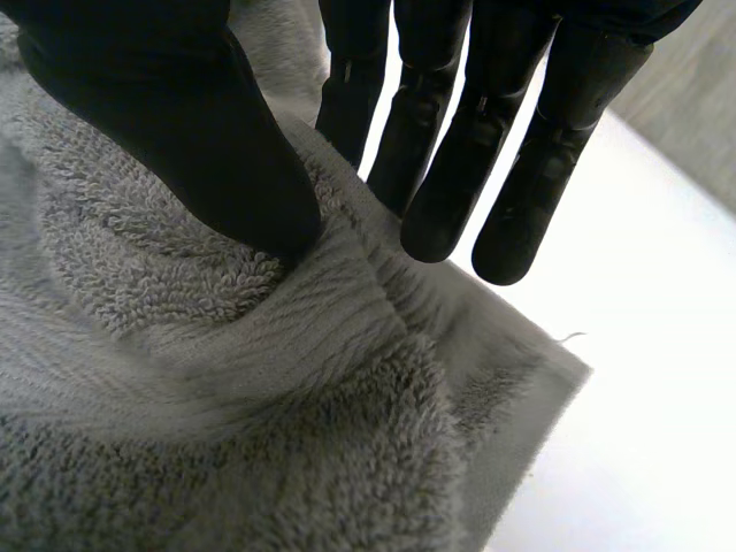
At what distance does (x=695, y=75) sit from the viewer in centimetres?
53.9

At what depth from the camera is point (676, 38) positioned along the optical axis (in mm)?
547

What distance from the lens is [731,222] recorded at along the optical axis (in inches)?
19.95

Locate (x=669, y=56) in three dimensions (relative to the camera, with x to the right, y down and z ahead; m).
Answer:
(0.379, -0.267, 0.556)

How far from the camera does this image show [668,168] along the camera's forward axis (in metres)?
0.54

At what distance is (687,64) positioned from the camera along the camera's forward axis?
54.4 centimetres

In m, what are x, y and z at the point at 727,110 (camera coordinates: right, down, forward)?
(0.423, -0.188, 0.522)

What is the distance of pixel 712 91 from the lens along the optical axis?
529 millimetres

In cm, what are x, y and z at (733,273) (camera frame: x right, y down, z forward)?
(36.4, 0.1, 44.2)

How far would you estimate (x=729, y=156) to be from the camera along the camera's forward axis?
528 mm

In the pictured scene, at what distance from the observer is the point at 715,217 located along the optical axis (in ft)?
1.64

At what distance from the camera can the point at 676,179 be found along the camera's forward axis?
52.7 cm
